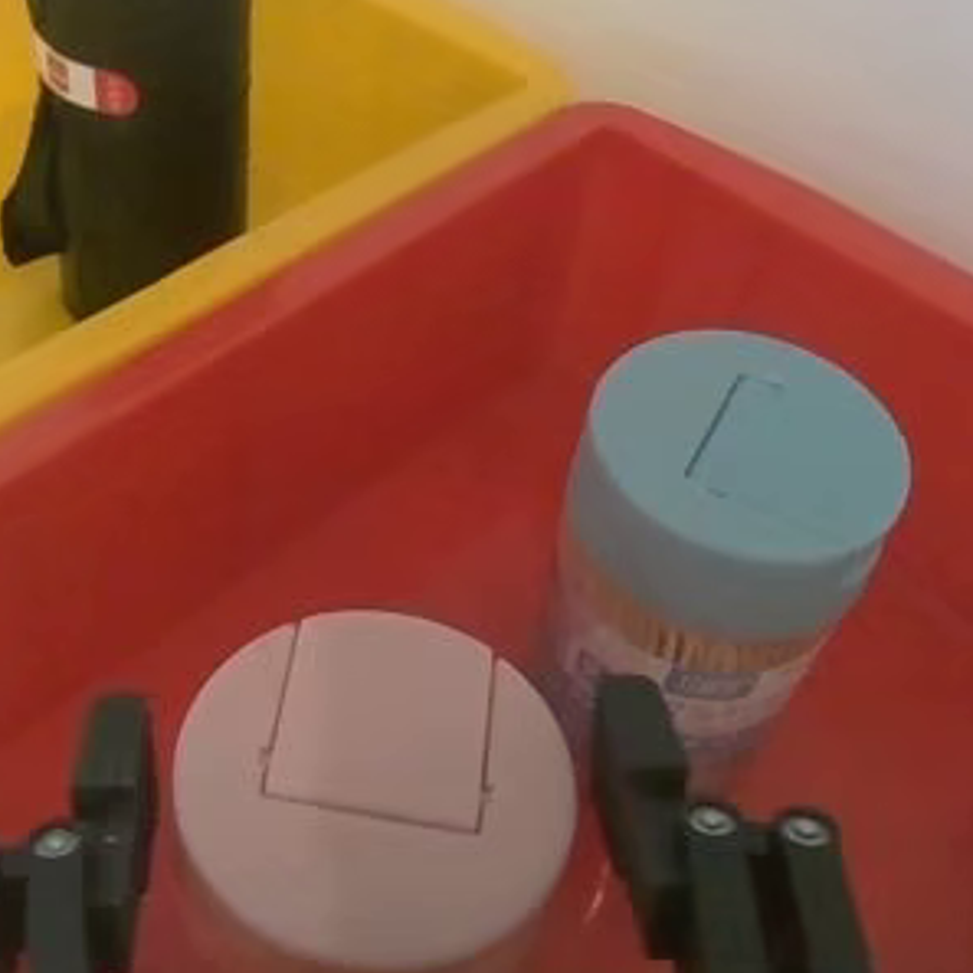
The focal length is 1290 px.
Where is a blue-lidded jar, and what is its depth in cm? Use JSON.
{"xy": [735, 489], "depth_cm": 18.6}
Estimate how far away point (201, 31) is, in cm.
25.6
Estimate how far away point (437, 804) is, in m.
0.160
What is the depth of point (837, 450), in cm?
19.1
